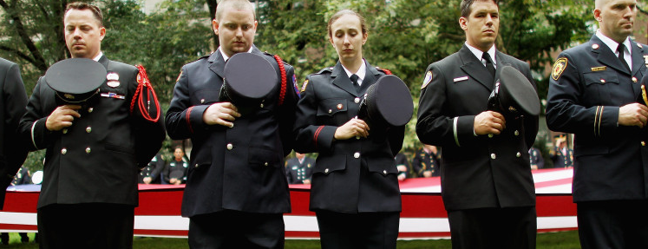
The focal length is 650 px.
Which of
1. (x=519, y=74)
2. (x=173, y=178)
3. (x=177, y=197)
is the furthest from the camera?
(x=173, y=178)

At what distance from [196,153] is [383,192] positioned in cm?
110

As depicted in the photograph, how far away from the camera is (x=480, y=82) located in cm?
380

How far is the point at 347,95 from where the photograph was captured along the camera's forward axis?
3.93 metres

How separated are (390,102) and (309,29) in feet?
39.0

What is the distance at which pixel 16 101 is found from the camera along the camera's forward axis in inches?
157

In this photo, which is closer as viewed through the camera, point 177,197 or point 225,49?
point 225,49

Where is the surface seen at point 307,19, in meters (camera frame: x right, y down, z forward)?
(-0.40, -2.57, 15.85)

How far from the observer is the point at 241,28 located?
12.4 ft

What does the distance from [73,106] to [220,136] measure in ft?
2.70

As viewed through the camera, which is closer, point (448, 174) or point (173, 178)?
point (448, 174)

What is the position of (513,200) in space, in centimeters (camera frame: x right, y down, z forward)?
(106, 43, 358)

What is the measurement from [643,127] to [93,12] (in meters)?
3.27

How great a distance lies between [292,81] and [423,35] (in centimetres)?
1021

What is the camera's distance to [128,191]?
145 inches

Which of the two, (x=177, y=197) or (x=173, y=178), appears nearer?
(x=177, y=197)

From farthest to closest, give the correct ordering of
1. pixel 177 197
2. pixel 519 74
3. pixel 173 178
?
pixel 173 178
pixel 177 197
pixel 519 74

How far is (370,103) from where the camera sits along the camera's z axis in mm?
3517

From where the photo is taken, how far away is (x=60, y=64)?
3.59 meters

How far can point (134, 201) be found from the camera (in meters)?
3.74

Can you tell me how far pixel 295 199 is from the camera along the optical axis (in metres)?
6.14

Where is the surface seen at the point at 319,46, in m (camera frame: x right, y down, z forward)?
(-0.10, -1.90, 15.70)

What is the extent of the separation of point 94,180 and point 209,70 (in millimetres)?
894
